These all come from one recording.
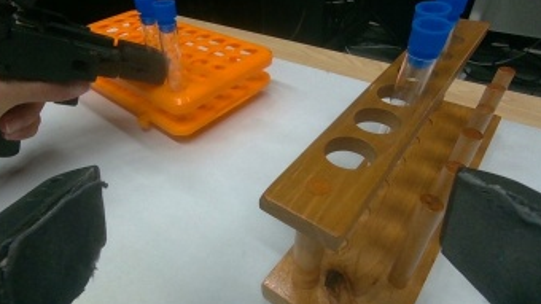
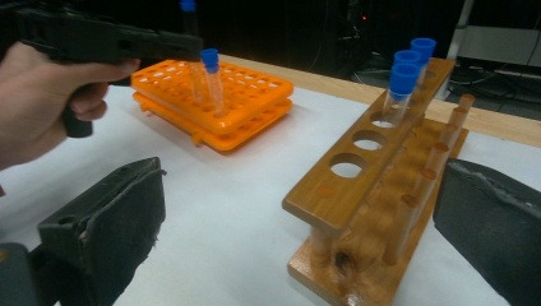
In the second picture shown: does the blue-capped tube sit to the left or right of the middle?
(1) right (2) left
1
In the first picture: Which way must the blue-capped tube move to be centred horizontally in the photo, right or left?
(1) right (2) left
1
